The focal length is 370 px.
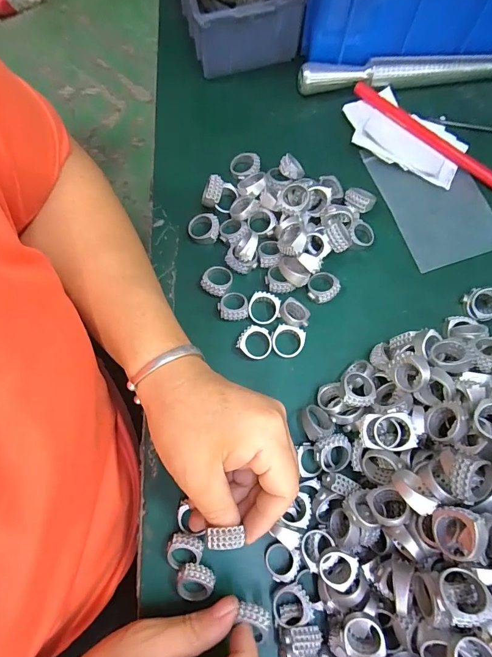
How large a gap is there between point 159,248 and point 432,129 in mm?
256

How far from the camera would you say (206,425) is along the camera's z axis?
0.613ft

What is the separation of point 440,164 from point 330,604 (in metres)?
0.345

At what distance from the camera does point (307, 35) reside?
35.3 cm

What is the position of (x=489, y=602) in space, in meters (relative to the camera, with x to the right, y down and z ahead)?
(0.112, 0.127, 0.159)

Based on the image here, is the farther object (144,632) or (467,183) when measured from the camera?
(467,183)

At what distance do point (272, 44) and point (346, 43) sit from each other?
6.3cm

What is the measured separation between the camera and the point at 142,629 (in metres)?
0.180

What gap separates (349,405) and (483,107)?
303 mm

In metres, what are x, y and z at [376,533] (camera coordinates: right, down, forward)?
(0.079, 0.126, 0.212)

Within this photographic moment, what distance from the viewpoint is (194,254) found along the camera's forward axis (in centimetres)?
30.6

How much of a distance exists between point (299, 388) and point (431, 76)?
304 millimetres

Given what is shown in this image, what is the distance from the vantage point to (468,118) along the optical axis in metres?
0.358

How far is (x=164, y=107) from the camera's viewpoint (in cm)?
36.2

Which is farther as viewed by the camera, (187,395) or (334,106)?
(334,106)

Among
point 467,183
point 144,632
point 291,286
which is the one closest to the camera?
point 144,632

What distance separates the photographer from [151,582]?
21.9 centimetres

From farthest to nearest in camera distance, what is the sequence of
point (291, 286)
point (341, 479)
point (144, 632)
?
point (291, 286) > point (341, 479) > point (144, 632)

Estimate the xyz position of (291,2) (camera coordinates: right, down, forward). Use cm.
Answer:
(3.4, -25.5, 32.7)

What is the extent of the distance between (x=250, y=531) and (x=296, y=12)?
397 mm

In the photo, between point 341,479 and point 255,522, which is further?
point 341,479

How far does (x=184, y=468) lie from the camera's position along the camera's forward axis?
0.615 feet

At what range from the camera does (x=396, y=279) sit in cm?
30.5
